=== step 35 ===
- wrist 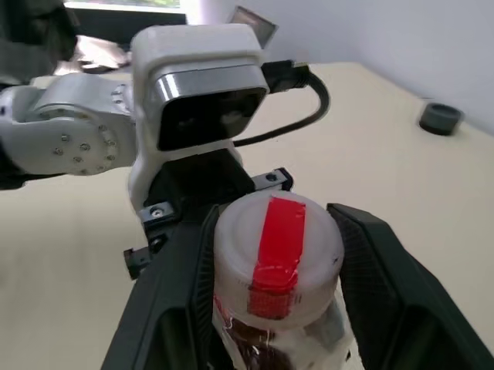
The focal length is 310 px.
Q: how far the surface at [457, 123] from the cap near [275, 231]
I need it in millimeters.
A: 587
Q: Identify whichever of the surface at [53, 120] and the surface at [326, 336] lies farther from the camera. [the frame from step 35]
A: surface at [53, 120]
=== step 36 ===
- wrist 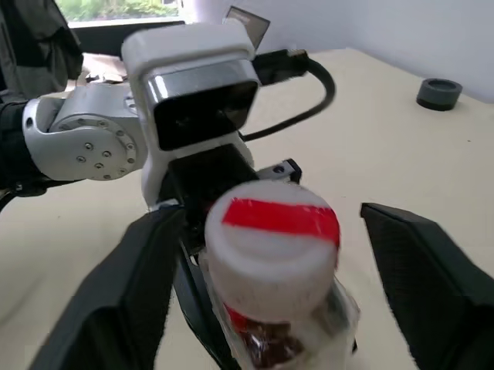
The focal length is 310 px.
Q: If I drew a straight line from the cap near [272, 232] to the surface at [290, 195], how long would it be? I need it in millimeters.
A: 16
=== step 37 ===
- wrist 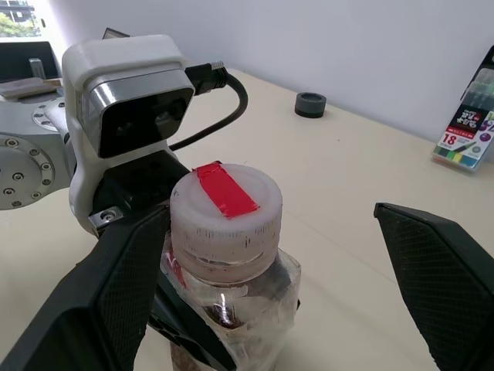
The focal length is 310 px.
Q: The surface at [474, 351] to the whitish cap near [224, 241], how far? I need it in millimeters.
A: 67
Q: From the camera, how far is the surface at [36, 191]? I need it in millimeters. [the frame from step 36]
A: 230
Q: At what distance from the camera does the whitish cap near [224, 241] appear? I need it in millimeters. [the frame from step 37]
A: 98
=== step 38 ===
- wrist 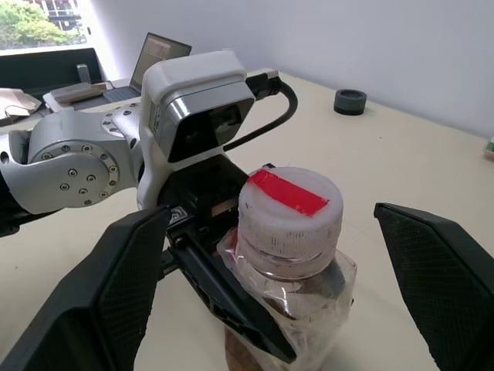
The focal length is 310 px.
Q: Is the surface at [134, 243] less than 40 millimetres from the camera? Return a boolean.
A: false
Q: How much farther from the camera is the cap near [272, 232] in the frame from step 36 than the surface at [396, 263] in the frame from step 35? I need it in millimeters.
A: 25
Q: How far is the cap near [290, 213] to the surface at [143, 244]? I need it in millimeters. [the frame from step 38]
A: 56
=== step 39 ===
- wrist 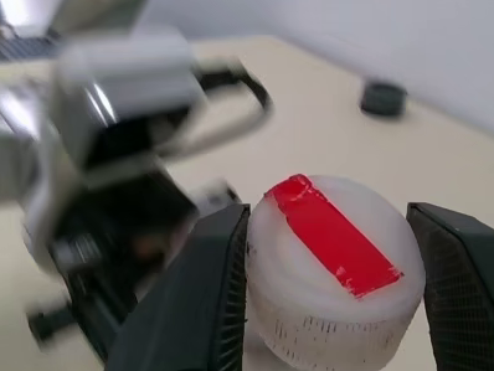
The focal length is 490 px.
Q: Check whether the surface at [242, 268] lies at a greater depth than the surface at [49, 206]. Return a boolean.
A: false
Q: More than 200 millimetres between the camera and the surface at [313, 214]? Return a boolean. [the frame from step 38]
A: false
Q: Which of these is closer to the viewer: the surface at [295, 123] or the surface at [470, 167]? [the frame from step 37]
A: surface at [470, 167]
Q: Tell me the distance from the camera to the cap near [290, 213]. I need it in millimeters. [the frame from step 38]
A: 113
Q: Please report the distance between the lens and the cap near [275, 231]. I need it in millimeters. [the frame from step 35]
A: 84
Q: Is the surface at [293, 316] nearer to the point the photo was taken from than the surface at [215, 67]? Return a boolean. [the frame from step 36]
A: true
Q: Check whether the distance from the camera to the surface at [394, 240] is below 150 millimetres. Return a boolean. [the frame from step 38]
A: true
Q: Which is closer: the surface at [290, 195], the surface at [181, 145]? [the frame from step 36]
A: surface at [290, 195]
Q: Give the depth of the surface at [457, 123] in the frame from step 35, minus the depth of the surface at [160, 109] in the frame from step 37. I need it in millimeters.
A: 395
